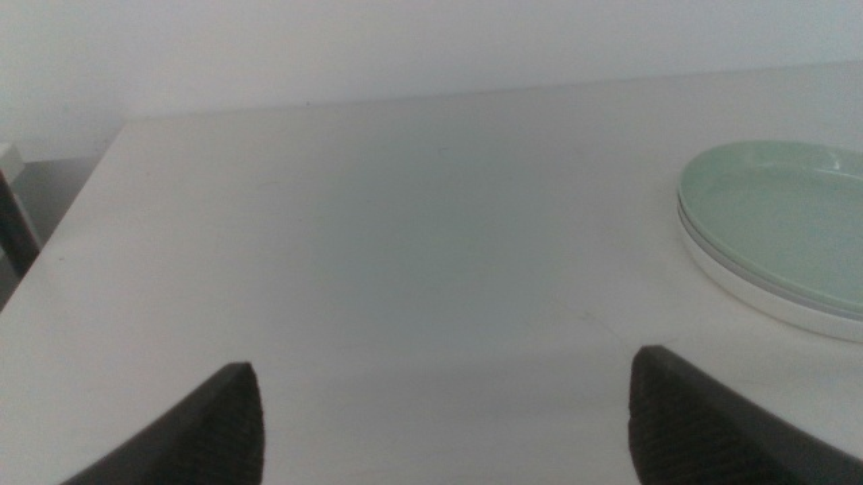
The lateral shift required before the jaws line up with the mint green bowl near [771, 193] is 24.9 centimetres to the right.
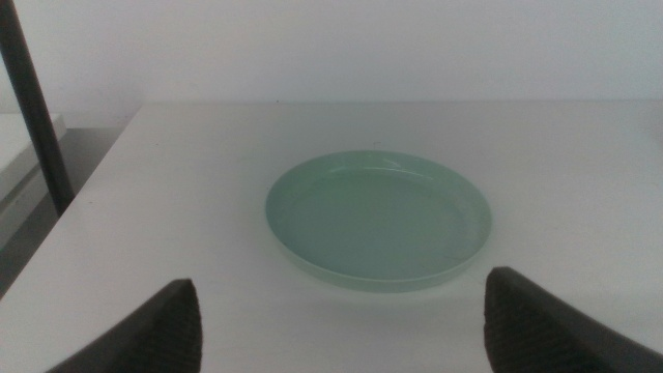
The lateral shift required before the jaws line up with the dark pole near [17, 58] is 24.3 centimetres to the left.
